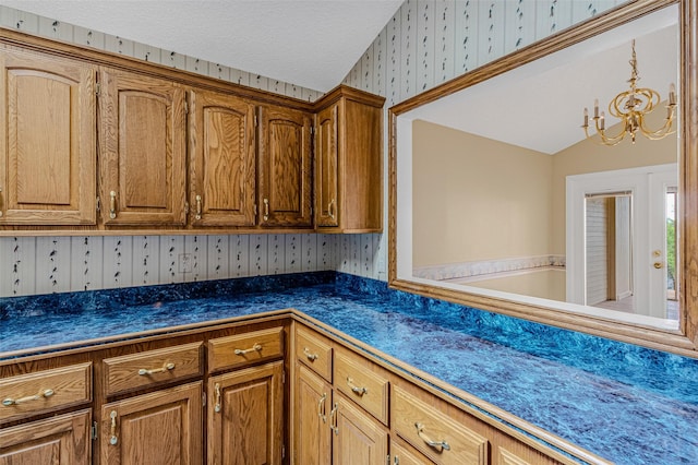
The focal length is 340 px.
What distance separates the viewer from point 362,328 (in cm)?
158

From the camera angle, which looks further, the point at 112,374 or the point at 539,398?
the point at 112,374

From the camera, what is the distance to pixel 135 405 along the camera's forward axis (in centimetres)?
150

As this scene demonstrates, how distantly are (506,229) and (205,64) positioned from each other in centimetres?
349

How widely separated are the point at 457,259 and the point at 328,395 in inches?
92.0

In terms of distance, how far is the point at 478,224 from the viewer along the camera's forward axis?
12.3 feet

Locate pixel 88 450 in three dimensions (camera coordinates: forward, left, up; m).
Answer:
(1.41, 1.07, -0.89)

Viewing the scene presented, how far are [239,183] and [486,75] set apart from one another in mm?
1457

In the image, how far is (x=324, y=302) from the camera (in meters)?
2.09

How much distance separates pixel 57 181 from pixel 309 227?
53.1 inches

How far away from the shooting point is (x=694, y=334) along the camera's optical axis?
1022 millimetres

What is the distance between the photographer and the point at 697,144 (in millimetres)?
1028

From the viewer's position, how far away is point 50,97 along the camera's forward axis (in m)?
1.57

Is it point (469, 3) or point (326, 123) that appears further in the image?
point (326, 123)

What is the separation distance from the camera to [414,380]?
3.64 ft

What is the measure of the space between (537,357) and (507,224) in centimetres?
315

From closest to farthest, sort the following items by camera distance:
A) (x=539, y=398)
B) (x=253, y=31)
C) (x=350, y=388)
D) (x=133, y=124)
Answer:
(x=539, y=398)
(x=350, y=388)
(x=133, y=124)
(x=253, y=31)

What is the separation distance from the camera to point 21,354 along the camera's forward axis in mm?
1284

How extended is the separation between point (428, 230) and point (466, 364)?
2.19m

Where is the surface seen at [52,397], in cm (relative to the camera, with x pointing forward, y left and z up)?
(134, 115, -64)

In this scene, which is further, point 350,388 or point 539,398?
point 350,388

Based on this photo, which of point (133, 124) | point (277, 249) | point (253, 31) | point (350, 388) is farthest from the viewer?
point (277, 249)

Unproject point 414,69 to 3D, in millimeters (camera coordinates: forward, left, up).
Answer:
(2020, -388, 958)
